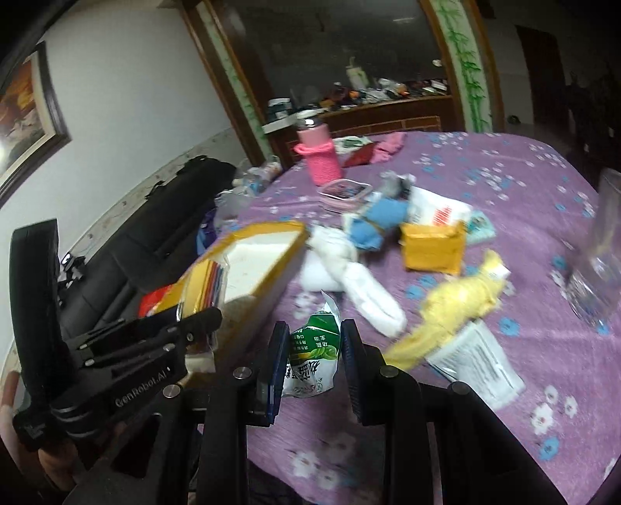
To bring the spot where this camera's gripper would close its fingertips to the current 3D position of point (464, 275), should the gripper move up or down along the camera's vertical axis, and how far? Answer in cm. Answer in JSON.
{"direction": "up", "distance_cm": 2.6}

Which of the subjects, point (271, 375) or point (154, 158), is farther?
point (154, 158)

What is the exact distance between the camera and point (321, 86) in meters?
1.233

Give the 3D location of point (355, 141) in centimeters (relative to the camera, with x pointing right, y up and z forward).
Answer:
(13.2, 41.1, 70.2)

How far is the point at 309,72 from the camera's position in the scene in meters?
1.188

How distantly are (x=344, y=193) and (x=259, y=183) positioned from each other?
97.3cm

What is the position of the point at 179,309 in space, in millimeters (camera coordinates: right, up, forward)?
(-105, -34, 163)

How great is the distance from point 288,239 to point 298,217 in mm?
83

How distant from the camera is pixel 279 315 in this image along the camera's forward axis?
302mm

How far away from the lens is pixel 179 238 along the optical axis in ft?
3.823

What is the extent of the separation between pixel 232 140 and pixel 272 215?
1.637m

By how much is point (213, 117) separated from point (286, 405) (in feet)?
6.634

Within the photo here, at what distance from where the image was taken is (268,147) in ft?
5.478

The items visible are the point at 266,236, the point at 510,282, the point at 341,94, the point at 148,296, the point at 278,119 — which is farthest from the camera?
the point at 278,119

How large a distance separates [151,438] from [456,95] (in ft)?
4.710

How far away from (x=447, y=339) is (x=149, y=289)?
1.230 m

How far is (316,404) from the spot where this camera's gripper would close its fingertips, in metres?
0.112

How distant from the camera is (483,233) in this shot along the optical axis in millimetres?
277

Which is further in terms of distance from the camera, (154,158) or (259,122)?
(259,122)

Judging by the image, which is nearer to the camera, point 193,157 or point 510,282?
point 510,282

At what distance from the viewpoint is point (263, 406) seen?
6.6 cm

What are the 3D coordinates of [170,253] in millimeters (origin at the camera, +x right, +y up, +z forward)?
(-769, 72, 1114)

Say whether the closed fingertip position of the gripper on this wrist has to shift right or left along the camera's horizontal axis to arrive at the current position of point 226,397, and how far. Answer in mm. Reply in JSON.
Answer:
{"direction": "left", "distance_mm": 29}

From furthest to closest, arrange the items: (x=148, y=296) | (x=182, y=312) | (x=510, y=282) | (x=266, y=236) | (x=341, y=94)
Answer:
(x=341, y=94) → (x=148, y=296) → (x=266, y=236) → (x=510, y=282) → (x=182, y=312)

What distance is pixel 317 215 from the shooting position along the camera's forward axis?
1.514 ft

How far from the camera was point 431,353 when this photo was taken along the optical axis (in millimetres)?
186

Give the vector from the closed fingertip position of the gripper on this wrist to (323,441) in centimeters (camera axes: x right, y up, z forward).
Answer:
(0.6, -11.5, 3.9)
